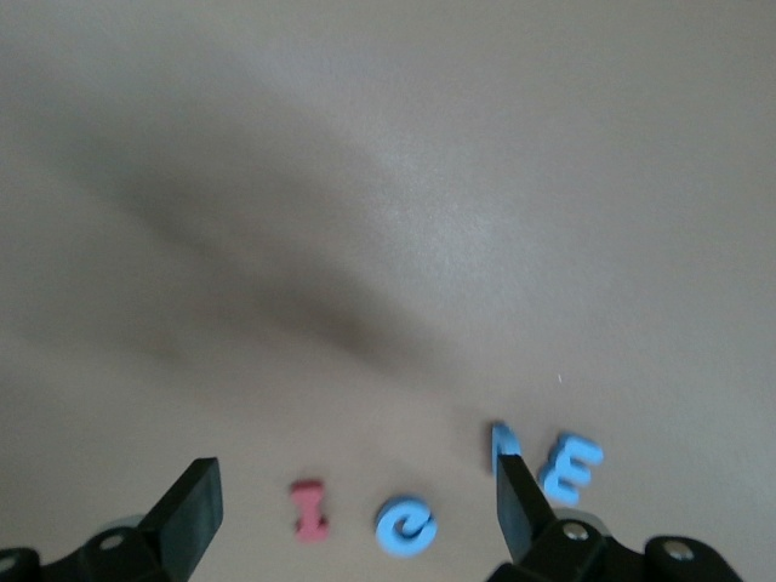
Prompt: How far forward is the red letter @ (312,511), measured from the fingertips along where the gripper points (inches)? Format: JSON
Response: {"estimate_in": 3.4}

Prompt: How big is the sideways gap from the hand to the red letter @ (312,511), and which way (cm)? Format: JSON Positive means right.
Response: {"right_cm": -3.2}

